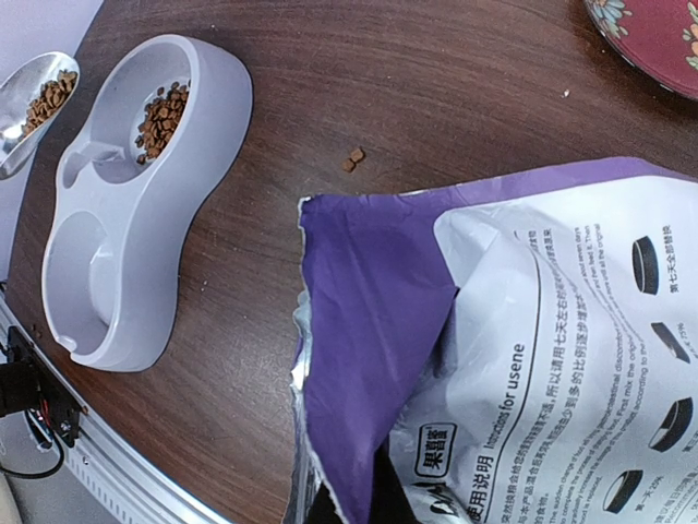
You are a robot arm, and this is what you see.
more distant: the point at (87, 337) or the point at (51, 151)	The point at (51, 151).
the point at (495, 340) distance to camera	85 mm.
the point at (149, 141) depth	275 mm.
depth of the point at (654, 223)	88 mm.
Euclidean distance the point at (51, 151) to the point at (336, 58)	395 mm.
